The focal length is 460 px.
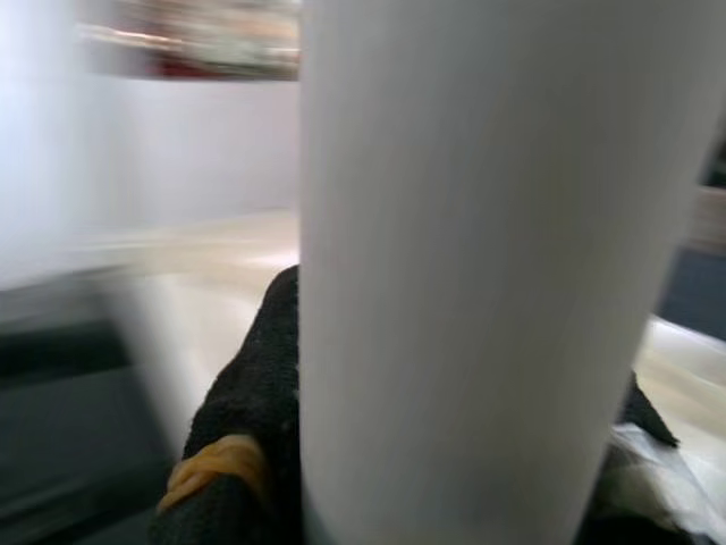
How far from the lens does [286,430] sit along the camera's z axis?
6.0cm

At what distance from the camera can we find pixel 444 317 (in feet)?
0.172

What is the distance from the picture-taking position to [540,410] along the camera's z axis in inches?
2.25

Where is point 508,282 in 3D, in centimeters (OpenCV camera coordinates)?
(1.6, 0.2, 5.0)

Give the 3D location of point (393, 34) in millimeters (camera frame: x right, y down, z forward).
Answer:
(3, -23, 46)

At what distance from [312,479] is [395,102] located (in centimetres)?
4.8

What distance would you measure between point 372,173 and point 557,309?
0.084 feet

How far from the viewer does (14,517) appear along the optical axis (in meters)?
0.221

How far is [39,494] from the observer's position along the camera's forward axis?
0.763 ft

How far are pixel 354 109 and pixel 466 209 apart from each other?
0.054 ft

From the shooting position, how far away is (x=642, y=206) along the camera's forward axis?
49 millimetres

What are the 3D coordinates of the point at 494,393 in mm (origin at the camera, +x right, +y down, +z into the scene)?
(16, 16, 55)

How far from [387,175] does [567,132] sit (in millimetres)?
19

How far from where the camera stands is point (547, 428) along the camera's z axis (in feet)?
0.194

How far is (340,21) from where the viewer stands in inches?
1.92

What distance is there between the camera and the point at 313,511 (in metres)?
0.061
